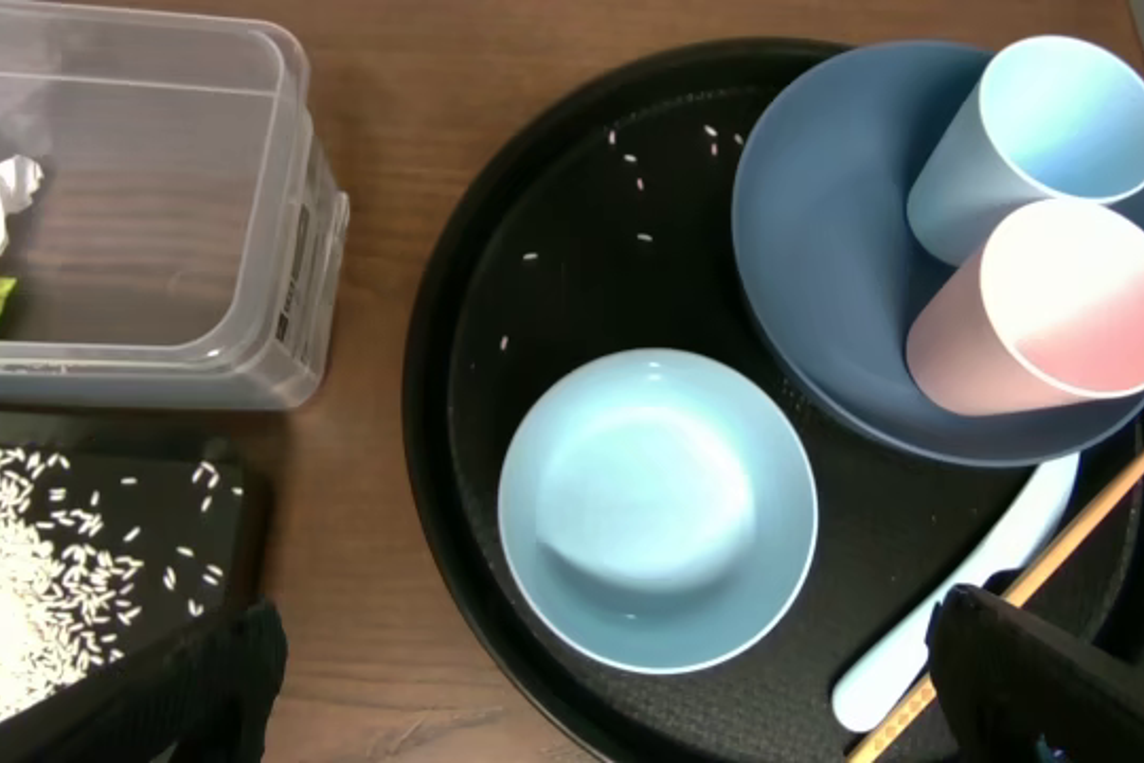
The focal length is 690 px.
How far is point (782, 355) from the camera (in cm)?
27.8
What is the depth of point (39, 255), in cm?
31.8
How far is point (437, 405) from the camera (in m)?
0.30
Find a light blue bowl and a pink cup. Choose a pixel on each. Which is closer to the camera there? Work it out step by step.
Light blue bowl: pixel (657, 484), depth: about 30.1 cm
Pink cup: pixel (1049, 329), depth: about 27.3 cm
Depths: 27.3 < 30.1
Answer: pink cup
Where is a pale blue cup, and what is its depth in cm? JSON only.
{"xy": [1053, 136], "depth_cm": 30.2}
